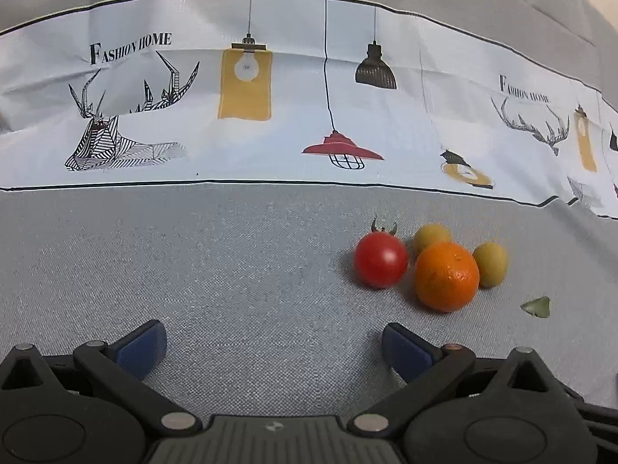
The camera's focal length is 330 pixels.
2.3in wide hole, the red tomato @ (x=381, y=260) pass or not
Yes
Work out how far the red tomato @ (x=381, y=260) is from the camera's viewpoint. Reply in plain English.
The range from the camera to the red tomato @ (x=381, y=260) is 6.7in.
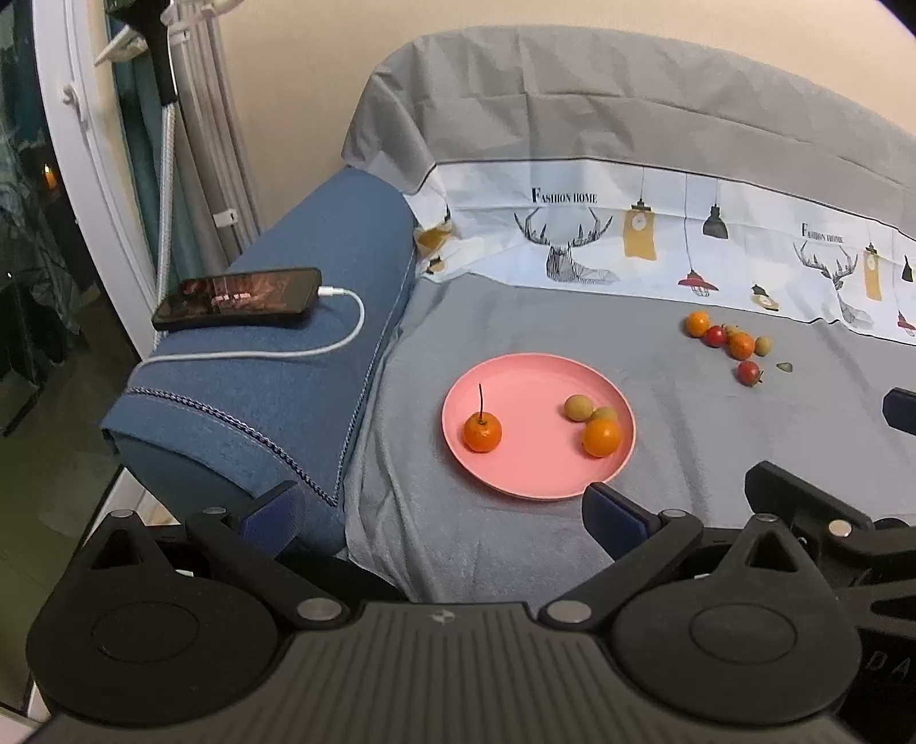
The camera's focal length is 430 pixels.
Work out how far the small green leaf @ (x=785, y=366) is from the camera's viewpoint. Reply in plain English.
The range from the camera to the small green leaf @ (x=785, y=366) is 18.9in.
